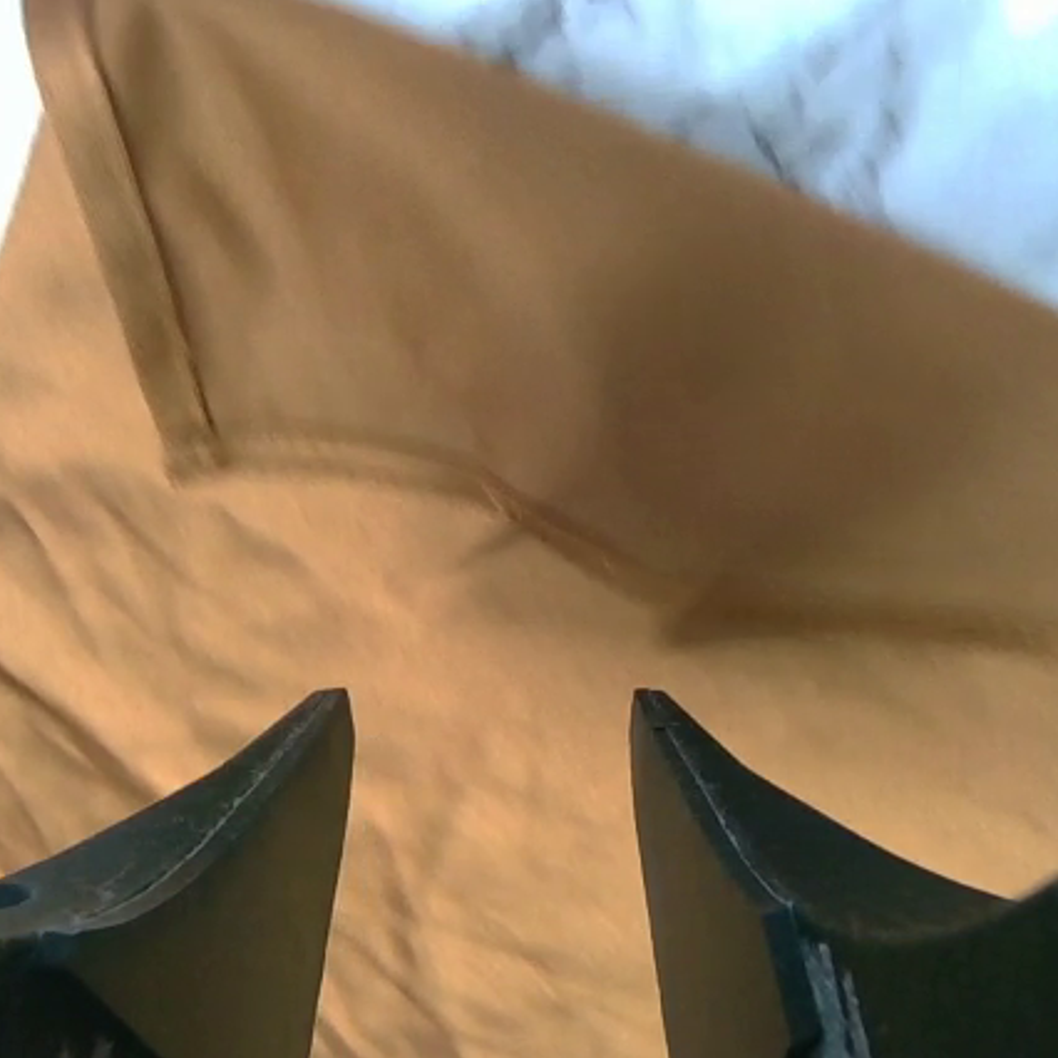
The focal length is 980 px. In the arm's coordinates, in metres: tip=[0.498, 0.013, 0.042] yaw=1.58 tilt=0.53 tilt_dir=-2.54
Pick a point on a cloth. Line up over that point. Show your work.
Cloth: at (398, 381)
Going straight down, the gripper lands at: (536, 643)
Error right in the picture: about -0.022 m
Error up in the picture: about 0.045 m
Picture right, in the arm's axes = (cos(yaw), sin(yaw)) = (cos(1.58), sin(1.58)) = (-0.009, 1.000)
Picture up, in the arm's axes = (-sin(yaw), cos(yaw)) = (-1.000, -0.009)
Move = error right * picture right + error up * picture up = -0.022 * (-0.009, 1.000) + 0.045 * (-1.000, -0.009) = (-0.045, -0.022) m
Goal = tip + move = (0.498, 0.013) + (-0.045, -0.022) = (0.453, -0.009) m
Length of the move = sqrt((-0.045)^2 + (-0.022)^2) = 0.050 m
Lined up before the move (within 0.02 m)? 0.050 >= 0.02, so no
